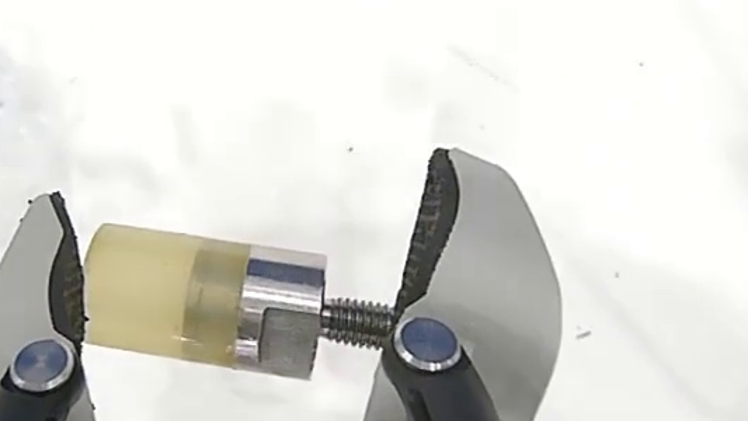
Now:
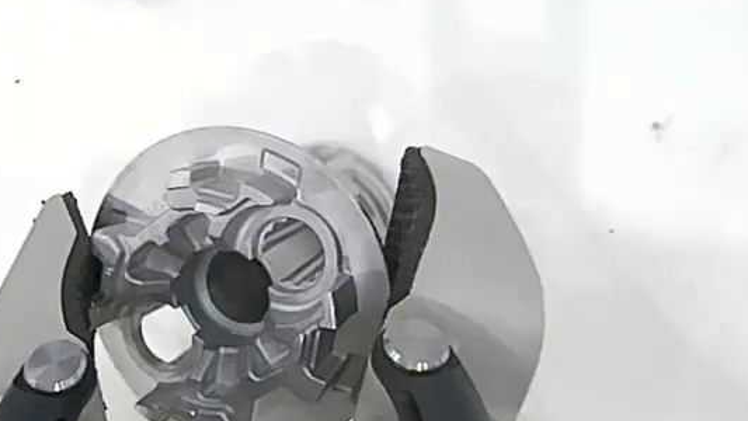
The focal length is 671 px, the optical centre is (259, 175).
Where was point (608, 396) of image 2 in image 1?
out of view
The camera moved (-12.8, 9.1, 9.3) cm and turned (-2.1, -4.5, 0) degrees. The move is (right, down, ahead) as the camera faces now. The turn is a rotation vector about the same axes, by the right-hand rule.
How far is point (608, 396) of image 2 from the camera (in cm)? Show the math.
Same point in image 1: out of view, so can't triangulate
Depth ≈ 14.5 cm
